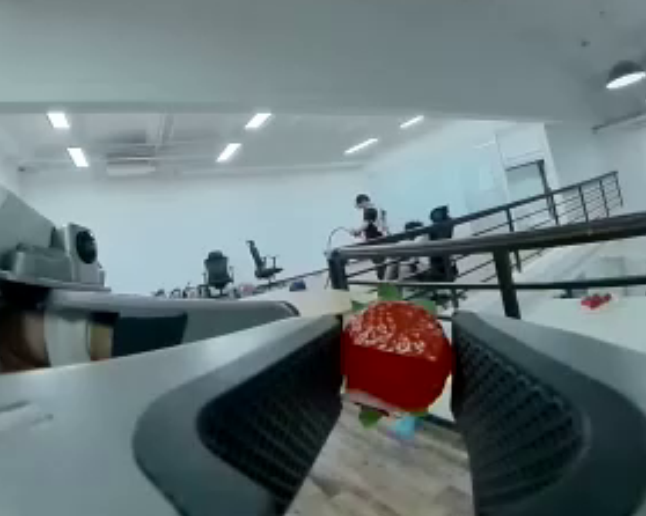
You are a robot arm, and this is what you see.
(1) The spot at pixel (501, 70) is how far from the camera (m)? Format: JSON
Solution: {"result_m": 3.66}
(2) The spot at pixel (197, 135) or the spot at pixel (253, 65), which one's closer? Format: JSON
Solution: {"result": "spot at pixel (253, 65)"}
(3) What is the distance between the camera and the spot at pixel (218, 49) (m)? Format: JSON
Solution: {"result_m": 2.22}
